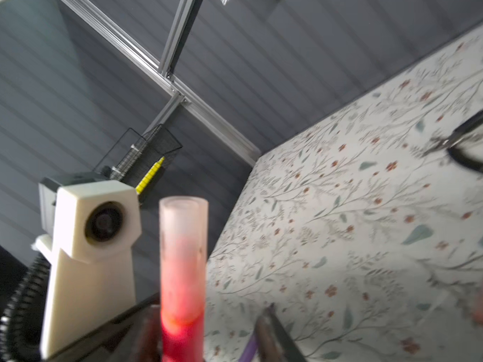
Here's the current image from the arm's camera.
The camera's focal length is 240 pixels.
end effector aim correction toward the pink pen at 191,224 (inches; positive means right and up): [-0.2, 1.8]
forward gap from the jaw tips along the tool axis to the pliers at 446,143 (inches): 8.9
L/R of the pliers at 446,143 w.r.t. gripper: right
